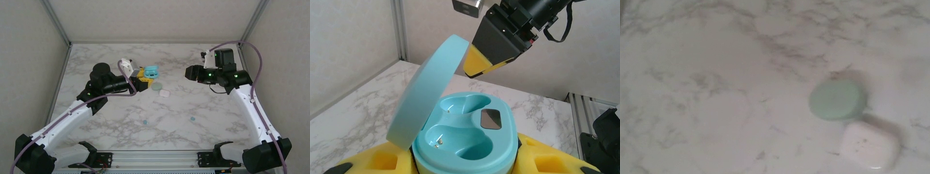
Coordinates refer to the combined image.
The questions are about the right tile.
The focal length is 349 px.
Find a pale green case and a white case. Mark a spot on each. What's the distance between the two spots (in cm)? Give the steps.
Pale green case: at (838, 99), depth ≈ 36.7 cm
White case: at (869, 145), depth ≈ 33.9 cm
Gap in the image plane ≈ 5.2 cm
Depth gap = 36.7 - 33.9 = 2.8 cm
Total distance = sqrt(gap in the image plane^2 + depth gap^2) = sqrt(5.2^2 + 2.8^2) = 5.9 cm
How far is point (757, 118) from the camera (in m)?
0.460
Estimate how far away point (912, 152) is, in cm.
33.6
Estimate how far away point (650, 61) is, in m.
0.640
